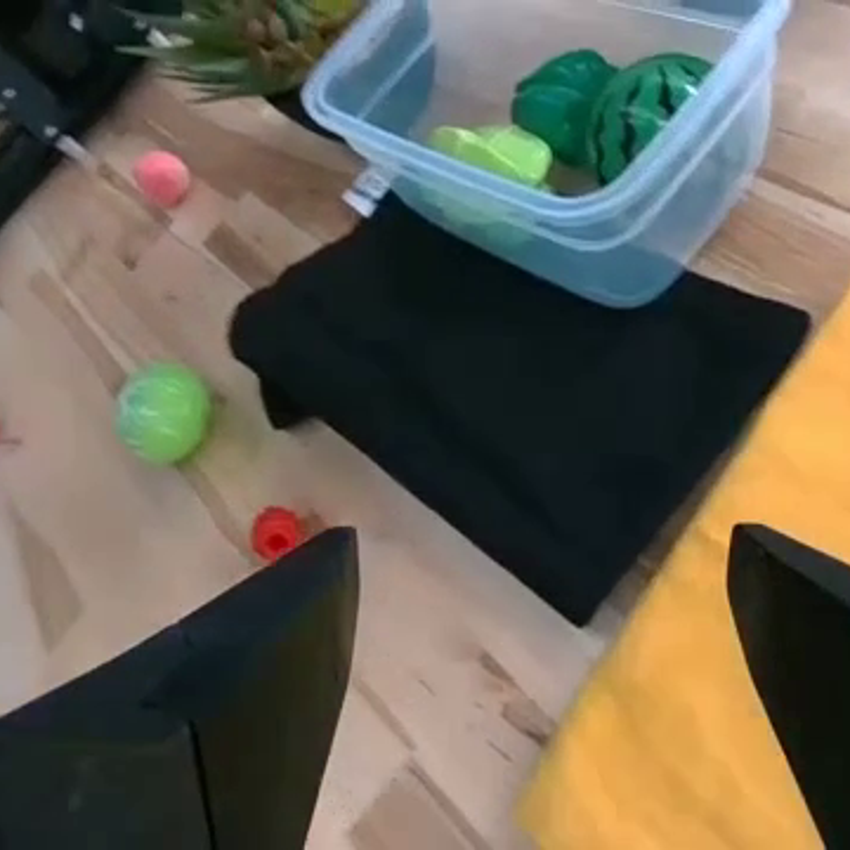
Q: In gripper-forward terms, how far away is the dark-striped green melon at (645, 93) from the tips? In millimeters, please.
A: About 212 mm
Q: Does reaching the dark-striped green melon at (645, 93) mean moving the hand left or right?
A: Right
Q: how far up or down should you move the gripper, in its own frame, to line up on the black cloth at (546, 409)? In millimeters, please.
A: Down by 47 mm
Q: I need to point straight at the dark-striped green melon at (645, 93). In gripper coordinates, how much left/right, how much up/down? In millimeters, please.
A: Right by 50 mm and up by 72 mm
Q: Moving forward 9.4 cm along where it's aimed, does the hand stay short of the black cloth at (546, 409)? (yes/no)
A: Yes
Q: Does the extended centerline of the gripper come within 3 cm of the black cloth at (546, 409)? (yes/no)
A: No
